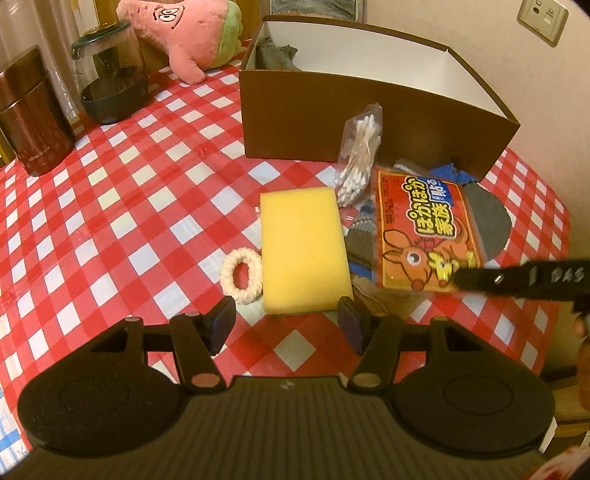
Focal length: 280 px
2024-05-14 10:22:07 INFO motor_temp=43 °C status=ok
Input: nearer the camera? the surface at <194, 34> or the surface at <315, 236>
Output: The surface at <315, 236> is closest.
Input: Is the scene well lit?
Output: Yes, the scene is bright enough to see the objects on the table clearly.
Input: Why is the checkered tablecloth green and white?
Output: It's red and white, not green.
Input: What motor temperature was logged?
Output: The logged motor temperature was 43 °C.
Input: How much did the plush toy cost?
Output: Can't tell from a photo.
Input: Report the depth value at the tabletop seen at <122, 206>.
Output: 0.280 meters.
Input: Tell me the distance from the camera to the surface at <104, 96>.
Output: It's about 0.316 meters away.
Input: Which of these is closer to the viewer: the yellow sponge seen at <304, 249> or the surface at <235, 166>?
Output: Going with the yellow sponge seen at <304, 249>.
